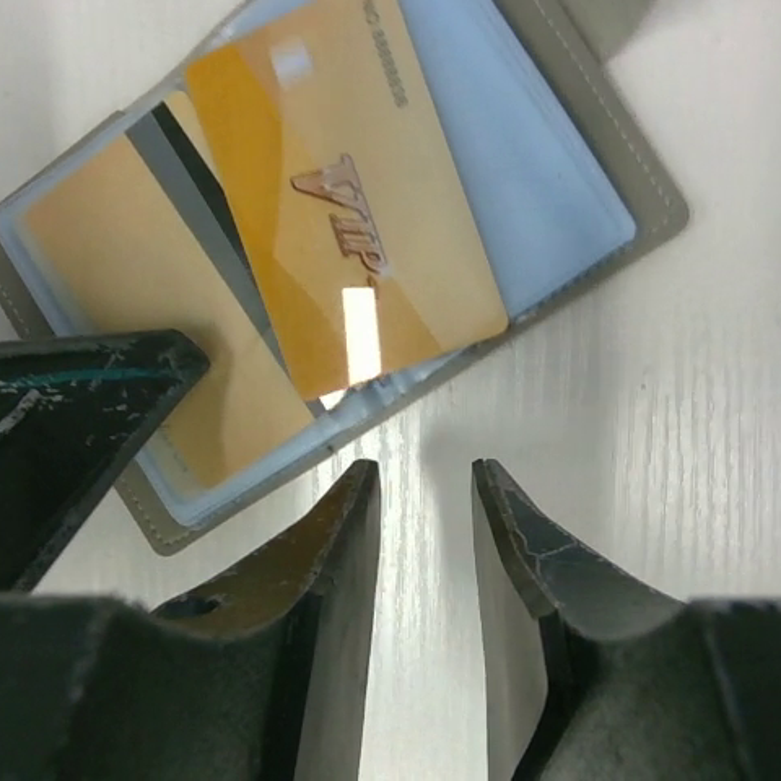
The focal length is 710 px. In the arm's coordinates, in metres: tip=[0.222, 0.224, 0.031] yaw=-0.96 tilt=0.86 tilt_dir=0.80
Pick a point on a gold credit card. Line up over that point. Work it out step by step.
Gold credit card: pixel (335, 171)
Where the gripper would land: (447, 455)
Offset right in the image ≈ -0.023 m
Offset up in the image ≈ 0.068 m
Image right, in the arm's axes = (cos(yaw), sin(yaw)) = (cos(-0.96), sin(-0.96)) = (0.574, -0.819)
Image up, in the arm's axes = (-sin(yaw), cos(yaw)) = (0.819, 0.574)
Move = offset right · image right + offset up · image up = -0.023 · (0.574, -0.819) + 0.068 · (0.819, 0.574) = (0.042, 0.058) m
Target = tip + move = (0.222, 0.224) + (0.042, 0.058) = (0.264, 0.282) m
Distance to move = √(0.042² + 0.058²) = 0.072 m
Lined up to begin with (within 0.02 m)? 0.072 ≥ 0.02, so no
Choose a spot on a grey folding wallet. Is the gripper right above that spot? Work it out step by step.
Grey folding wallet: pixel (178, 513)
Where the gripper would land: (447, 455)
Offset right in the image ≈ -0.073 m
Offset up in the image ≈ -0.017 m
Image right, in the arm's axes = (cos(yaw), sin(yaw)) = (cos(-0.96), sin(-0.96)) = (0.574, -0.819)
Image up, in the arm's axes = (-sin(yaw), cos(yaw)) = (0.819, 0.574)
Move = offset right · image right + offset up · image up = -0.073 · (0.574, -0.819) + (-0.017) · (0.819, 0.574) = (-0.056, 0.050) m
Target = tip + move = (0.222, 0.224) + (-0.056, 0.050) = (0.166, 0.274) m
Distance to move = √((-0.056)² + 0.050²) = 0.075 m
Lined up (within 0.02 m)? 0.075 ≥ 0.02, so no
